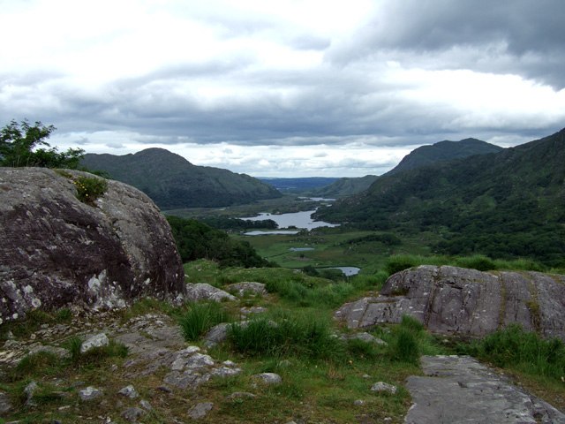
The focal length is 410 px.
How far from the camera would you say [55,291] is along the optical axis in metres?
9.19

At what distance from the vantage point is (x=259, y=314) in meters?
9.37

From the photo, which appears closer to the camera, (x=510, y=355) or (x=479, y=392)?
(x=479, y=392)

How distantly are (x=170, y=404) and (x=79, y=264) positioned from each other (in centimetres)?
534

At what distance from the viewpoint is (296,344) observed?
7.98m

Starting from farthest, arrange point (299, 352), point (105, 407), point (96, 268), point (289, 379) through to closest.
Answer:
point (96, 268) → point (299, 352) → point (289, 379) → point (105, 407)

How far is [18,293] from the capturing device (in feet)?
28.3

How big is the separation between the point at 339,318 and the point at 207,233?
6590cm

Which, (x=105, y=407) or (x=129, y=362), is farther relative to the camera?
(x=129, y=362)

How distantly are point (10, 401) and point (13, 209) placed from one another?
5.00 meters

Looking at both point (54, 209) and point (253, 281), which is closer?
point (54, 209)

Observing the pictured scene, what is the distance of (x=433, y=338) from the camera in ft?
36.3

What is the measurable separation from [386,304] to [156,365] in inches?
342

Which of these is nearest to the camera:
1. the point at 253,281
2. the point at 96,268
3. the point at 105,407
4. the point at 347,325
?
the point at 105,407

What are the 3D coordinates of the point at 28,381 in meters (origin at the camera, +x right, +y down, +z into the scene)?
(-3.92, 2.61, 6.39)

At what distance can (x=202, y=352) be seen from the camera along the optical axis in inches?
291

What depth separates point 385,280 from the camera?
17.2 m

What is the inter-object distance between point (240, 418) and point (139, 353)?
3.00 meters

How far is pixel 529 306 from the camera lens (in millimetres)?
12289

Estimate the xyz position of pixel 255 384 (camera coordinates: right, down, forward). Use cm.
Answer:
(-41, 265, 635)

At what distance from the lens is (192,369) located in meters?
6.79

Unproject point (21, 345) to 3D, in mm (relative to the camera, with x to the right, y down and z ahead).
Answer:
(-5046, 2587, 7996)

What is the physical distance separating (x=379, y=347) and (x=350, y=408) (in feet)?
10.8
